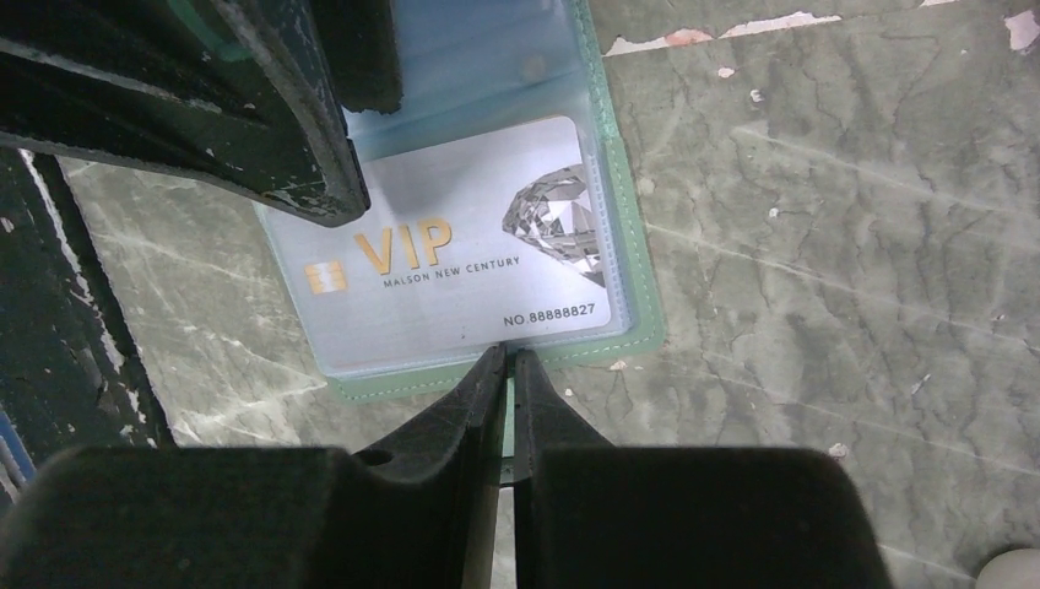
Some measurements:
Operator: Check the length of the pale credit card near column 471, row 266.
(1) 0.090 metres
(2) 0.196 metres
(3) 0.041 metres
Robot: (1)
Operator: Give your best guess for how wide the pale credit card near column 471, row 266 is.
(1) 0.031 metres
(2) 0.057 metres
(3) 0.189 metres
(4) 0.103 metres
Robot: (2)
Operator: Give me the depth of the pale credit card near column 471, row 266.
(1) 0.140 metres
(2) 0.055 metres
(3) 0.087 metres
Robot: (1)
